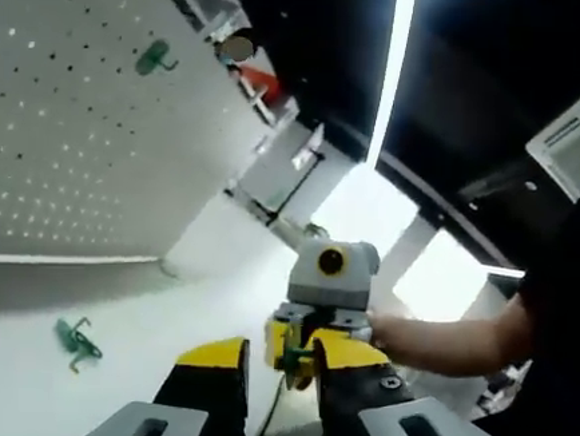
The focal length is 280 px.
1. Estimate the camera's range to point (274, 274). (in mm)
1175
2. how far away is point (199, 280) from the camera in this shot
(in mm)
656
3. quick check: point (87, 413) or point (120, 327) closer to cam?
point (87, 413)
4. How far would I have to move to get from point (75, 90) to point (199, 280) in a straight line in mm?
534
